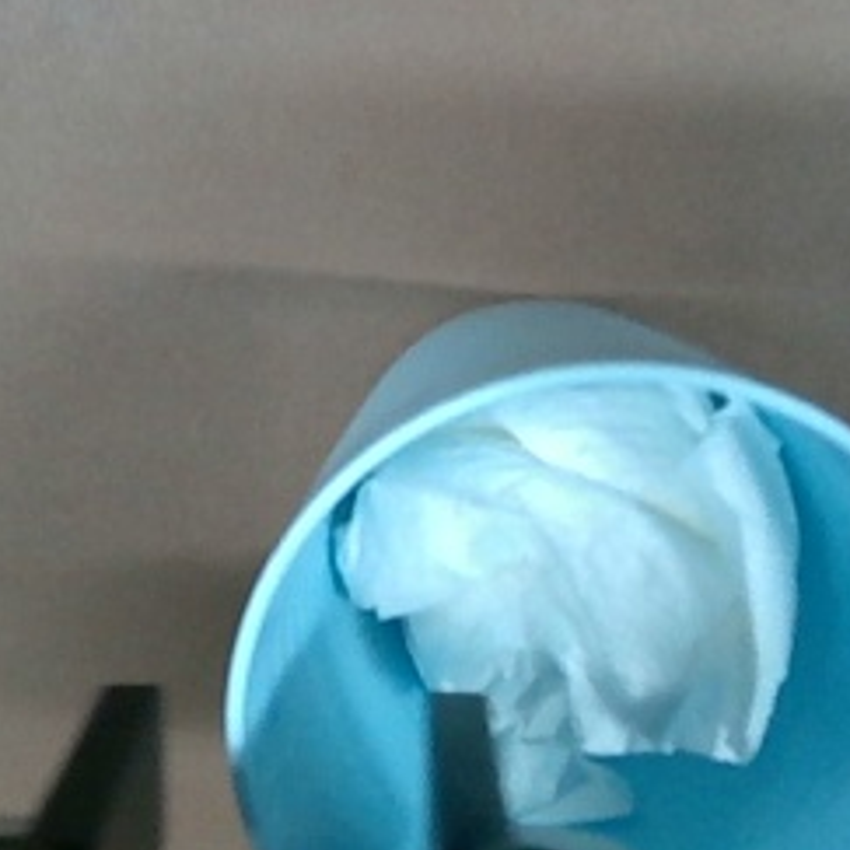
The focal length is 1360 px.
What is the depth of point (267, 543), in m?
0.21
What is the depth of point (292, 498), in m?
0.21
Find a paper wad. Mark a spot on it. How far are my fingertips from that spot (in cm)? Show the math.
Where the fingertips would meet: at (289, 818), depth ≈ 16.4 cm
Paper wad: at (592, 568), depth ≈ 17.6 cm
Ahead = object depth - fingertip depth = 17.6 - 16.4 = 1.2 cm
Right of the fingertips ≈ 3.9 cm
Down from the fingertips ≈ -2.8 cm
Distance = √(ahead² + right² + down²) = √(1.2² + 3.9² + (-2.8)²) = 4.9 cm
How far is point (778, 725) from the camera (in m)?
0.17
